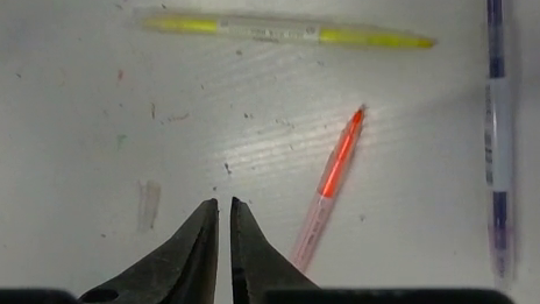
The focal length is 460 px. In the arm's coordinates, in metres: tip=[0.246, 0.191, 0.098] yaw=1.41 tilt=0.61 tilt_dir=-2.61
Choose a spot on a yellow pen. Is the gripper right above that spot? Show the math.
Yellow pen: pixel (278, 30)
Spot straight below the gripper: (305, 128)
Error right in the image ≈ -0.014 m
Error up in the image ≈ 0.045 m
Image right, in the arm's axes = (cos(yaw), sin(yaw)) = (cos(1.41), sin(1.41)) = (0.160, 0.987)
Image up, in the arm's axes = (-sin(yaw), cos(yaw)) = (-0.987, 0.160)
Move = error right × image right + error up × image up = -0.014 × (0.160, 0.987) + 0.045 × (-0.987, 0.160) = (-0.047, -0.007) m
Target = tip + move = (0.246, 0.191) + (-0.047, -0.007) = (0.199, 0.184) m
Length of the move = √((-0.047)² + (-0.007)²) = 0.048 m
Lined up (within 0.02 m)? 0.048 ≥ 0.02, so no
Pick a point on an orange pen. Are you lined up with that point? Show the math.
Orange pen: pixel (340, 158)
Spot straight below the gripper: (305, 128)
Error right in the image ≈ 0.018 m
Error up in the image ≈ -0.013 m
Image right, in the arm's axes = (cos(yaw), sin(yaw)) = (cos(1.41), sin(1.41)) = (0.160, 0.987)
Image up, in the arm's axes = (-sin(yaw), cos(yaw)) = (-0.987, 0.160)
Move = error right × image right + error up × image up = 0.018 × (0.160, 0.987) + (-0.013) × (-0.987, 0.160) = (0.016, 0.016) m
Target = tip + move = (0.246, 0.191) + (0.016, 0.016) = (0.262, 0.207) m
Length of the move = √(0.016² + 0.016²) = 0.023 m
Lined up (within 0.02 m)? 0.023 ≥ 0.02, so no
